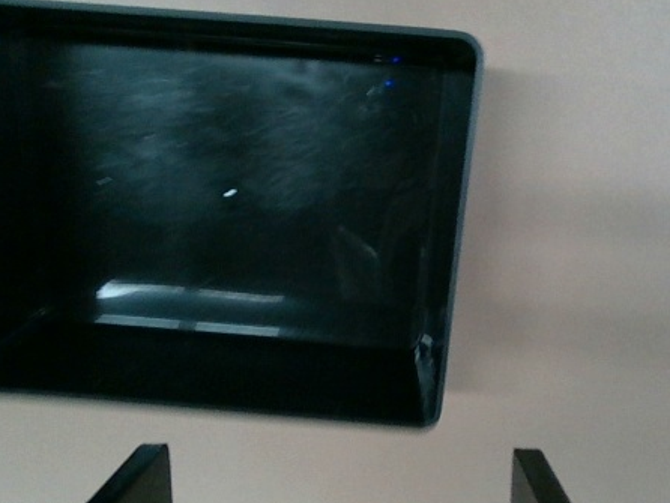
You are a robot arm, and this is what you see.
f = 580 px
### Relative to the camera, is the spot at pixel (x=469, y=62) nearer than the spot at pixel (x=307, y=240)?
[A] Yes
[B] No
[A]

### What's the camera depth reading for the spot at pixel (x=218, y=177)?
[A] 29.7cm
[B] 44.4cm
[B]

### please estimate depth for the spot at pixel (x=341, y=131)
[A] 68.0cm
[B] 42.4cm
[B]

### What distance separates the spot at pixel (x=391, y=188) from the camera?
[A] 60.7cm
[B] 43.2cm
[B]

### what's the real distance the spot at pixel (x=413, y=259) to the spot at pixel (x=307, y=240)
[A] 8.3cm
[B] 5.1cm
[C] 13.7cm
[A]

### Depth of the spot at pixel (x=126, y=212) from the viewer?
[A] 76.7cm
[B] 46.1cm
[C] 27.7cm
[B]

